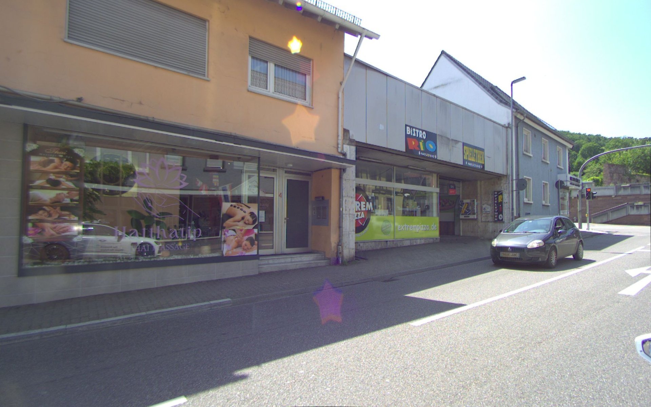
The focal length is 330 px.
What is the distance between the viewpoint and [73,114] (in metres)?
5.10

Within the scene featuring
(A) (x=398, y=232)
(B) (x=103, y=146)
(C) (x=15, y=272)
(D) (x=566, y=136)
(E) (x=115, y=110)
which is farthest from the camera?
(D) (x=566, y=136)

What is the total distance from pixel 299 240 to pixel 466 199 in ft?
39.1

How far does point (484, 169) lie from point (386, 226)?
6.66 m

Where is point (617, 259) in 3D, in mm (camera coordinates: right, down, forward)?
(8782, 1573, 10127)

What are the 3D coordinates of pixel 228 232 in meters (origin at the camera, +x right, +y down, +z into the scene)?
(-2.30, 0.60, 7.73)

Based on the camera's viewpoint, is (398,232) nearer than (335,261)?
No

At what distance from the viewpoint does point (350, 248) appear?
1016 cm

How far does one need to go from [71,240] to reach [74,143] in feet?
5.74

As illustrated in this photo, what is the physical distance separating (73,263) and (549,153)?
2643 centimetres

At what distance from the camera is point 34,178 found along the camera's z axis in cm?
561

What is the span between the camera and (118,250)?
669 centimetres

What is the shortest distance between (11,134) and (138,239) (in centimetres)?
275

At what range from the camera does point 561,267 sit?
9.09m

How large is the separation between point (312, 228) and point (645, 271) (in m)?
8.51

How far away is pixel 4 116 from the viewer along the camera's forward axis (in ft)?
17.8

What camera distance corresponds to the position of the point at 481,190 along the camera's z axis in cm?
1866

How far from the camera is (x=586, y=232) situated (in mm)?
21004

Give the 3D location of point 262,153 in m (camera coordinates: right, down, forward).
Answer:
(-1.87, -1.43, 9.53)

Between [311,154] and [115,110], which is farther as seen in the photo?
[311,154]

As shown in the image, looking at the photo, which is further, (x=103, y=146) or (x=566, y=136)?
(x=566, y=136)

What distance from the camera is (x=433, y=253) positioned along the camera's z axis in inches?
457

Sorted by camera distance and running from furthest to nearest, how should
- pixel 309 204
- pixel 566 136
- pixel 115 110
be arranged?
pixel 566 136
pixel 309 204
pixel 115 110
